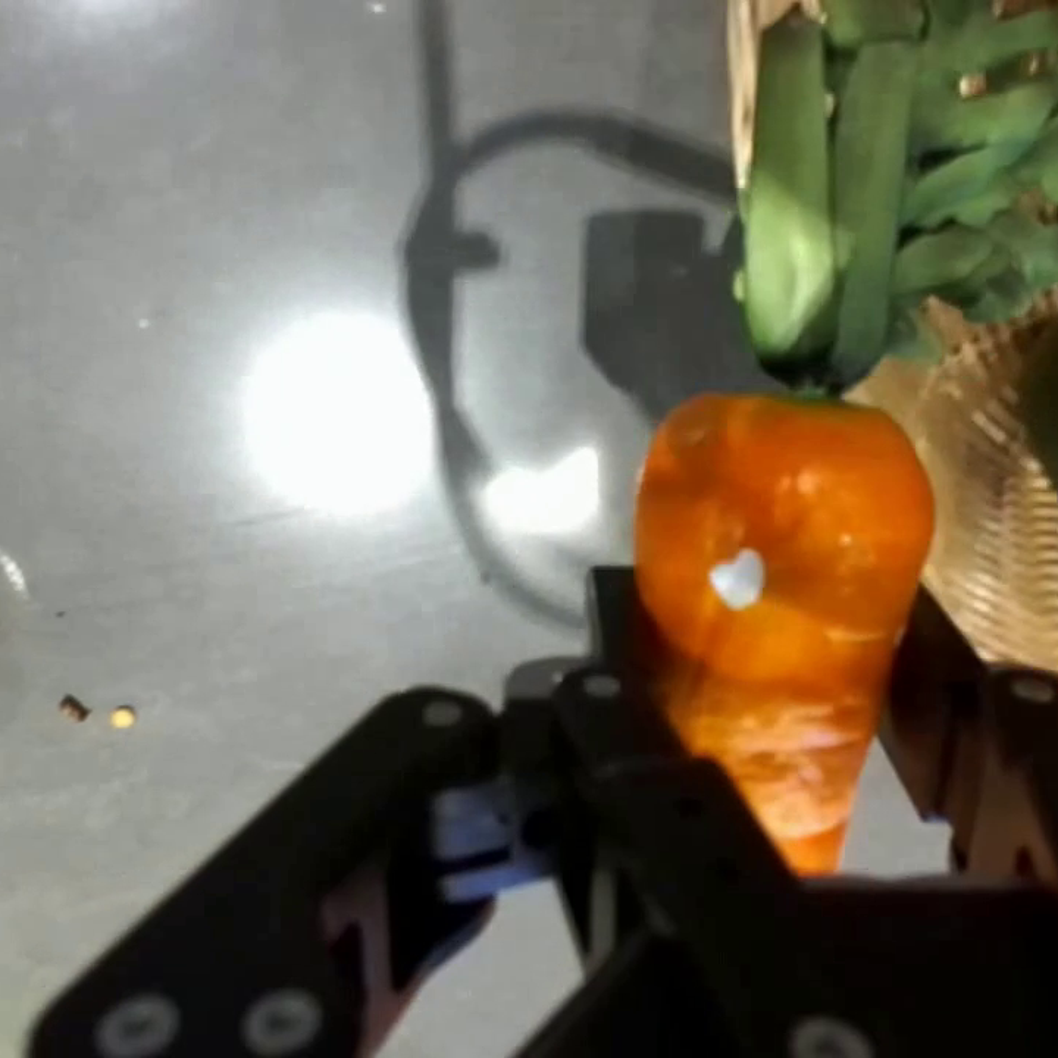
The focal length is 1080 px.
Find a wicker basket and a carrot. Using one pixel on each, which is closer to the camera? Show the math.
Wicker basket: at (1055, 588), depth: about 23.9 cm
Carrot: at (782, 567), depth: about 13.3 cm
Depths: 13.3 < 23.9
Answer: carrot
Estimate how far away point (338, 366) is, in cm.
26.0
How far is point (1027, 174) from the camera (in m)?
0.145
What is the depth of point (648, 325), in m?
0.257
